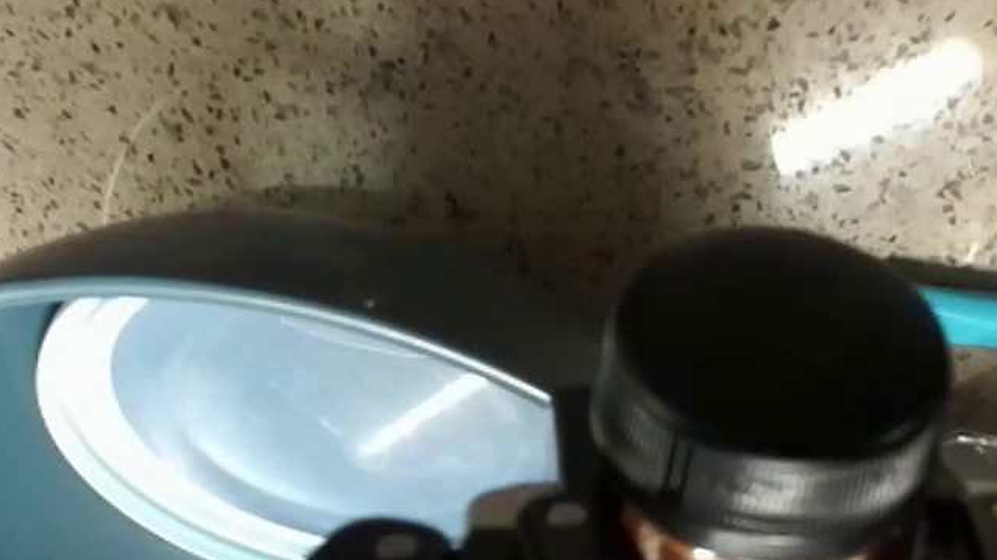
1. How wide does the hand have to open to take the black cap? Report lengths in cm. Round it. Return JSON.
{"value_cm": 4}
